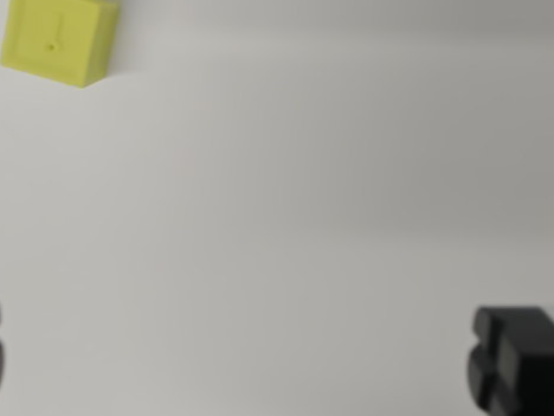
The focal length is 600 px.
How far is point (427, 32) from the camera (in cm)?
42.5
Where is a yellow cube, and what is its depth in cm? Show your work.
Location: (56, 33)
Edges: (7, 22), (111, 46)
Size in pixels = √((111 - 7)² + (46 - 22)²) = 107 px
True size ≈ 6.8 cm
Depth = focal length · true size / size in pixels = 600 · 6.8 / 107 = 38.1 cm
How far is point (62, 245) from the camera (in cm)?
46.3
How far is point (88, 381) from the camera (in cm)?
48.9
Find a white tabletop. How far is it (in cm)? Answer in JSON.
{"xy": [327, 170], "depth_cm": 44.9}
